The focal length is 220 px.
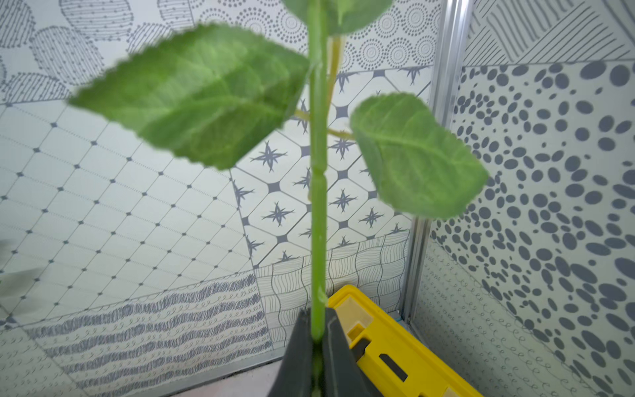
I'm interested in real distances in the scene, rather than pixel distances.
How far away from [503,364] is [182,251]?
2.007 feet

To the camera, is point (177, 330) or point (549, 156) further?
point (177, 330)

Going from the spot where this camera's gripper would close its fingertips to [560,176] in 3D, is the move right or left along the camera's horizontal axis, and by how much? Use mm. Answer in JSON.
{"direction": "right", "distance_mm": 301}

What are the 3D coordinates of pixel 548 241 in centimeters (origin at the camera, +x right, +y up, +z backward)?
(31.1, -5.9, -29.4)

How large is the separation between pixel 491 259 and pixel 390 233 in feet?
0.659

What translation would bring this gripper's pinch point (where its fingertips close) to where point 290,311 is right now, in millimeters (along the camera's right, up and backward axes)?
(-60, -225, -464)

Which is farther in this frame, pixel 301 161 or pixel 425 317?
pixel 425 317

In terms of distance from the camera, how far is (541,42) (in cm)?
27.0

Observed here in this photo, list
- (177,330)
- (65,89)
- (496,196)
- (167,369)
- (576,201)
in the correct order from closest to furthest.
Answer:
1. (576,201)
2. (65,89)
3. (496,196)
4. (177,330)
5. (167,369)

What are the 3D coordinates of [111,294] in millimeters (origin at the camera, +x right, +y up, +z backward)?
(-384, -178, -420)

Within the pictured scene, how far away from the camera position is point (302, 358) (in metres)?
0.067

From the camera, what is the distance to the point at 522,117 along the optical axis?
0.993ft

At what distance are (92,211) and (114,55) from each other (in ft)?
0.740

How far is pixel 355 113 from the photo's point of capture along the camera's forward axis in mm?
61

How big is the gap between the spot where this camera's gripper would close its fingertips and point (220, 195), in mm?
349

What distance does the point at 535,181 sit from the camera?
29.9 centimetres

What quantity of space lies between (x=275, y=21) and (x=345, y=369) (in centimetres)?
38.0

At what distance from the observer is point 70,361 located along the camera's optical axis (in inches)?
17.95

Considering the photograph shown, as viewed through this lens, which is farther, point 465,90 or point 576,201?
point 465,90

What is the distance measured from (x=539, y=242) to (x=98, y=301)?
0.738 m

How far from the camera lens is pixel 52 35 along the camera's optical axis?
0.873ft

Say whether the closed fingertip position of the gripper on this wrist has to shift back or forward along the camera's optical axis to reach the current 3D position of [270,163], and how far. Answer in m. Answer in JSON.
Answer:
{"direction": "forward", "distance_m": 0.302}

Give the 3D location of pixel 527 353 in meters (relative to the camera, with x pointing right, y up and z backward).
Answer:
(0.334, -0.233, -0.347)

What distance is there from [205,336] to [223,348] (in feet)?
0.209

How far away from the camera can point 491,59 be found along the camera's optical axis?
1.090ft

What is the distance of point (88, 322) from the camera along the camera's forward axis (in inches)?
16.96

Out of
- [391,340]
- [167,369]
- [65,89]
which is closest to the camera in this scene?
[65,89]
